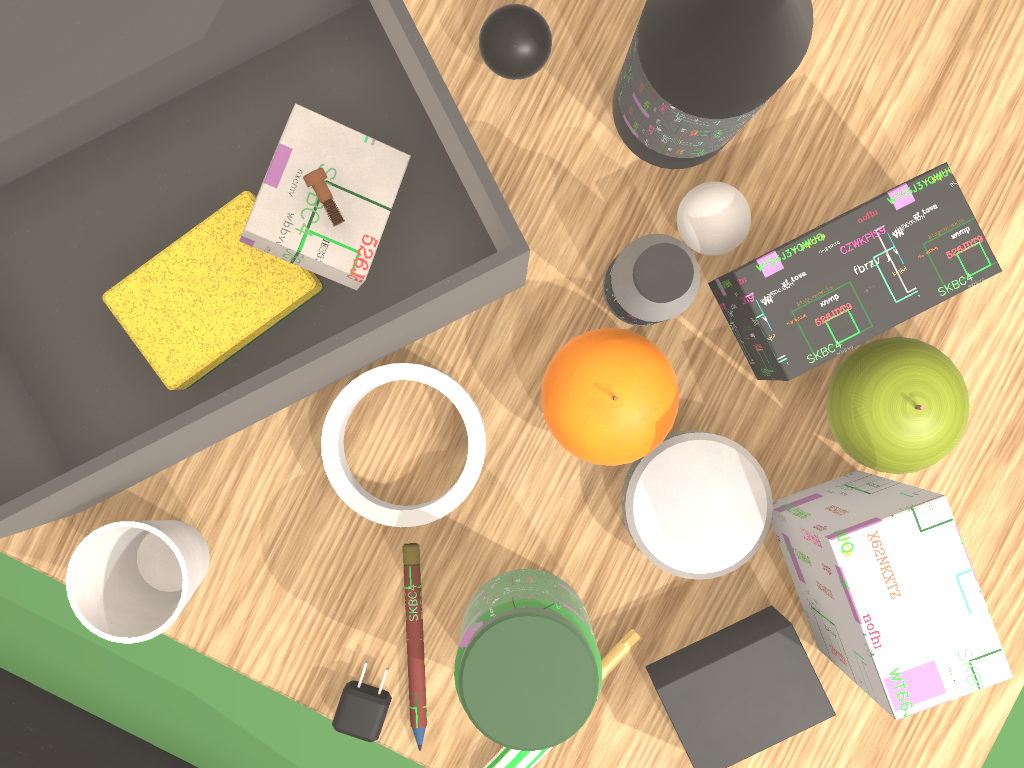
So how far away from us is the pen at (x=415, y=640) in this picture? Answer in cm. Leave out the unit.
74.4
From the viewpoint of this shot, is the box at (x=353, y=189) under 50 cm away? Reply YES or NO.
NO.
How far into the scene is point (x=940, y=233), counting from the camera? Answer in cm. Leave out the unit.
66.5
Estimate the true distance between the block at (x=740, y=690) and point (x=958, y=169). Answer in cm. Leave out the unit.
33.5
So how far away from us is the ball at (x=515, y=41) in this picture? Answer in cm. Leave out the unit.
70.9
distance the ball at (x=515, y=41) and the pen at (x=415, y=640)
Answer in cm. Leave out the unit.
35.3
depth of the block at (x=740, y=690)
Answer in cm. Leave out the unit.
69.9
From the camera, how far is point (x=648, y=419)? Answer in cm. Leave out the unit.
68.6
